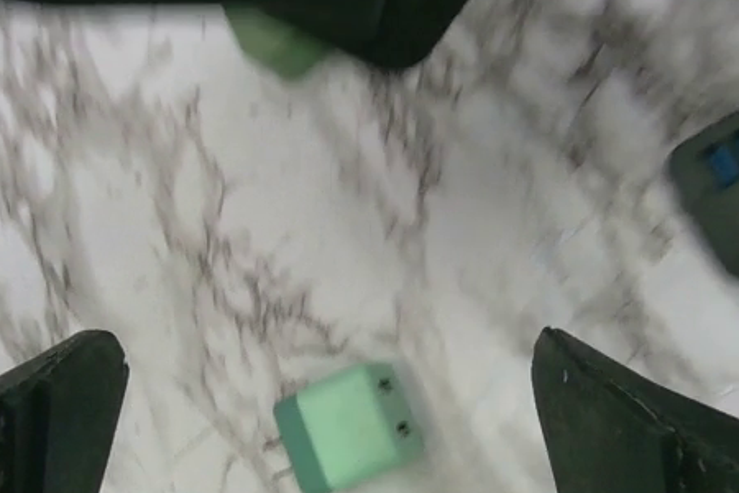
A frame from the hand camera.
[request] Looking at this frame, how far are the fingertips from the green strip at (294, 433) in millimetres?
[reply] 138
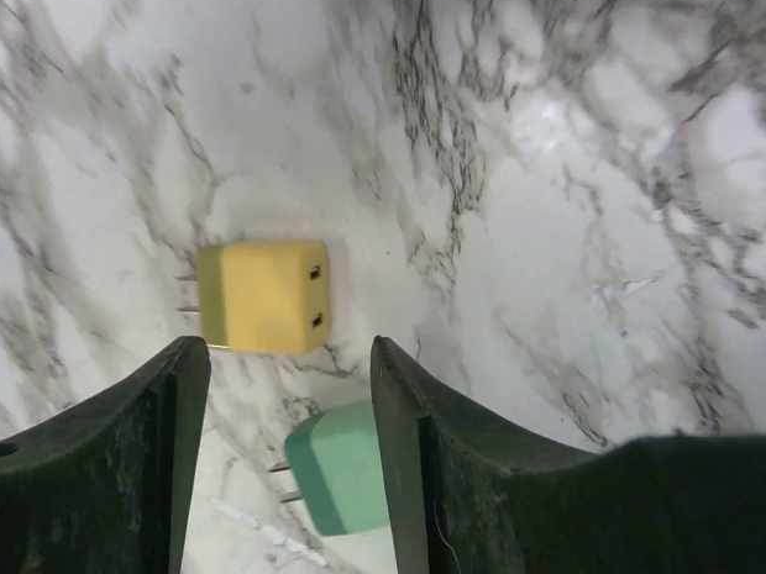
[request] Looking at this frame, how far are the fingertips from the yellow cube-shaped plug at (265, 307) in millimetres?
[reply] 46
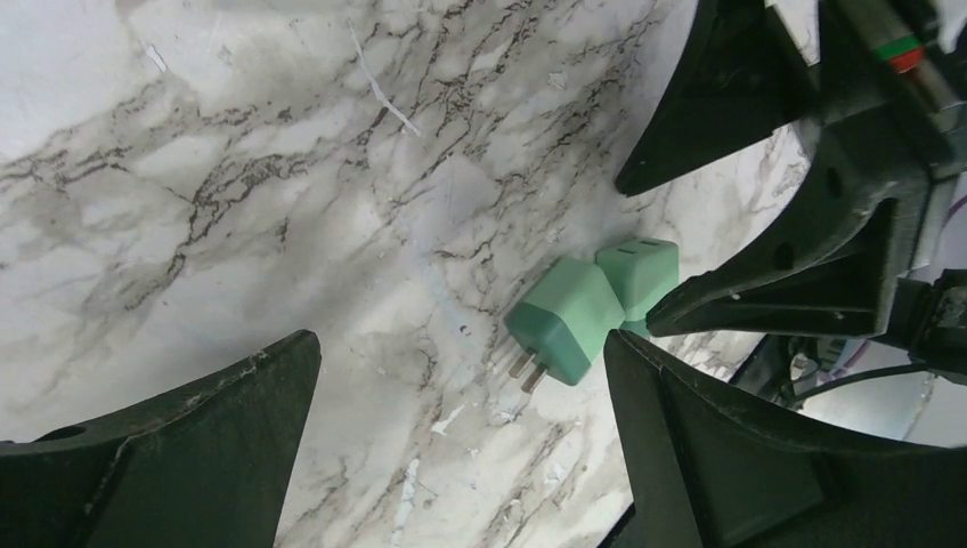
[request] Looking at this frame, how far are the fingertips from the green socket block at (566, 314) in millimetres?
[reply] 76
